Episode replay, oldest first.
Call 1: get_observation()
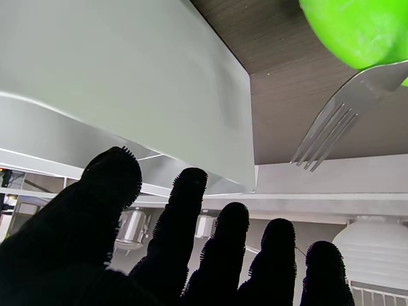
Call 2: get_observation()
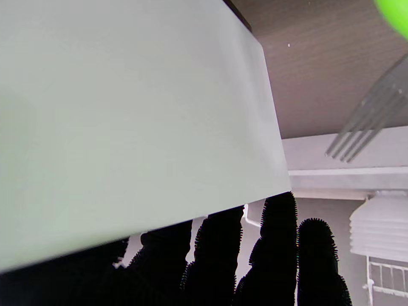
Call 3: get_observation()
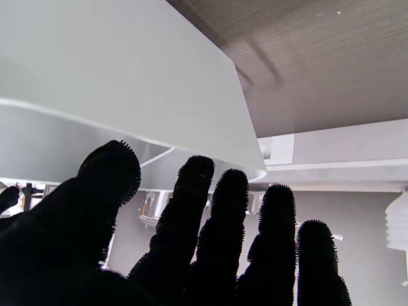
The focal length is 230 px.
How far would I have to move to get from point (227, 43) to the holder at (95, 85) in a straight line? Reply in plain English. approx 5.9 inches
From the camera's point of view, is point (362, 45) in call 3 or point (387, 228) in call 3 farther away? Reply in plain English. Farther: point (387, 228) in call 3
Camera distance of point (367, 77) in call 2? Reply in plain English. About 8.1 inches.
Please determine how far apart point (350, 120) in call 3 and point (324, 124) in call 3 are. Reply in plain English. Somewhere around 1.4 inches.
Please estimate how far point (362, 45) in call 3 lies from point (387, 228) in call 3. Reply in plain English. I get 9.2 inches.
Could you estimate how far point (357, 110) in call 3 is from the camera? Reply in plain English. I'd estimate 12.0 inches.
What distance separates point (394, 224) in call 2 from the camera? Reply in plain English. Maybe 11.3 inches.
